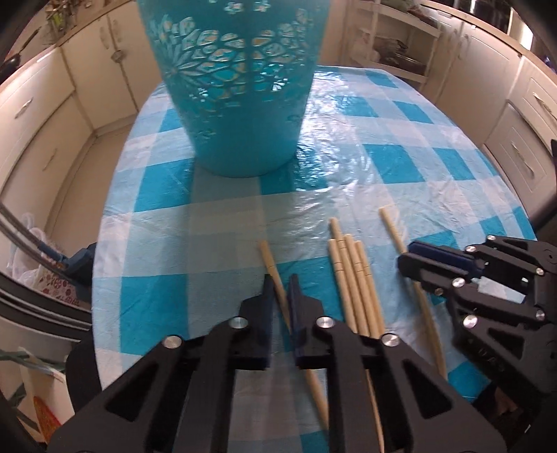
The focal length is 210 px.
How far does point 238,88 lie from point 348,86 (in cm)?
26.6

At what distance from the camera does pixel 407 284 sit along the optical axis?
0.421 feet

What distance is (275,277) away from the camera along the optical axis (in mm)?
132

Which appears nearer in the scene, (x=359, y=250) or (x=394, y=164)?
(x=359, y=250)

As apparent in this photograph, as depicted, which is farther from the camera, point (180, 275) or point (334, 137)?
point (334, 137)

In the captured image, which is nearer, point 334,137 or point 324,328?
point 324,328

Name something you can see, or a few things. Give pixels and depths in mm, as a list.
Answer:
- turquoise cut-out basket [240,97]: 105 mm
- lone chopstick [269,261]: 138 mm
- blue checked tablecloth [383,153]: 196 mm

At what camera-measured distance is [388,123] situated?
0.23m

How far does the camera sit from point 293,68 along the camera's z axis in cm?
9.9

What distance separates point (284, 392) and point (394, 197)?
171 millimetres

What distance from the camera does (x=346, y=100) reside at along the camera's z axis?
0.25m

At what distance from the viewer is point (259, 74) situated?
0.306 ft

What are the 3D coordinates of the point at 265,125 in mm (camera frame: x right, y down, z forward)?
(-7, -67, 130)

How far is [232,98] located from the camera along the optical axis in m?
0.10

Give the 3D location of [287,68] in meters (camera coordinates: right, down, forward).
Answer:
(0.006, -0.089, 0.096)

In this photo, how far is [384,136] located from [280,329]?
0.748ft

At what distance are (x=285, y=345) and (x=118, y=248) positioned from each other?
14.3 centimetres

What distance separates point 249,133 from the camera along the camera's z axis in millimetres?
132
